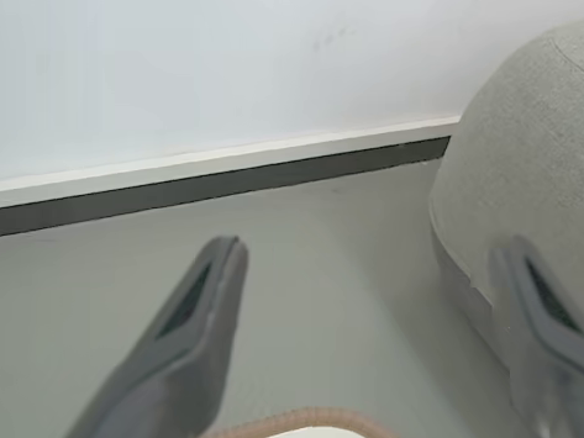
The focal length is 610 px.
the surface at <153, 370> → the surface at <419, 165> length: 81cm
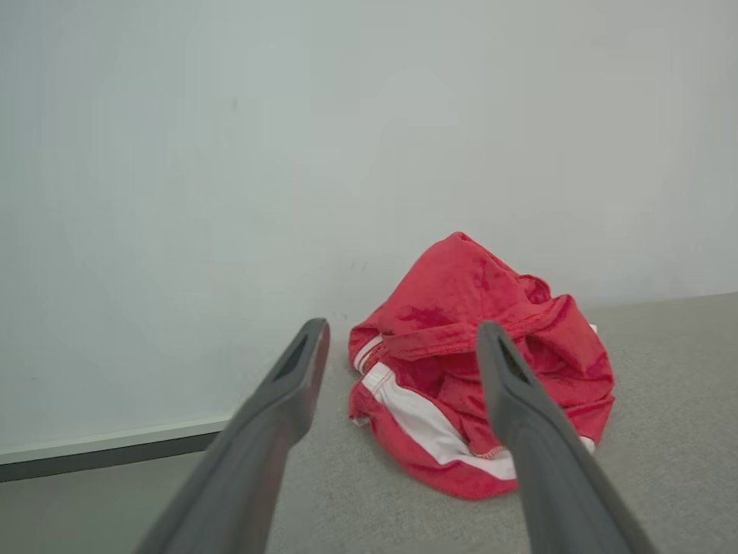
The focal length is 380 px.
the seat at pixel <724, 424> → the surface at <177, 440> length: 78cm
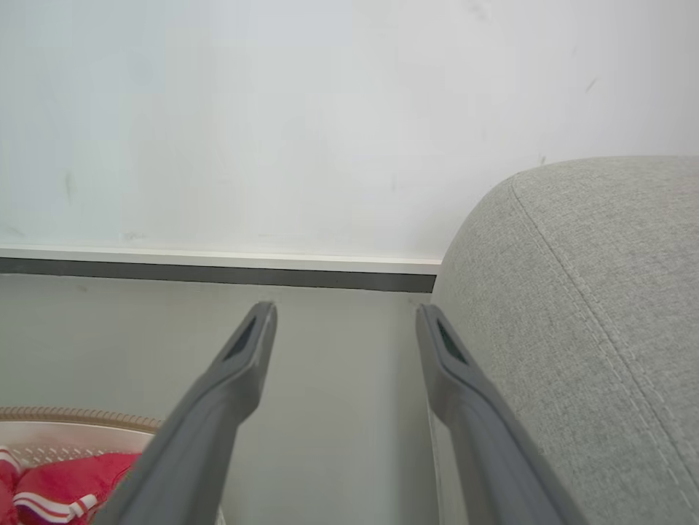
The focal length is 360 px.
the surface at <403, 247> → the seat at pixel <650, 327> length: 47cm
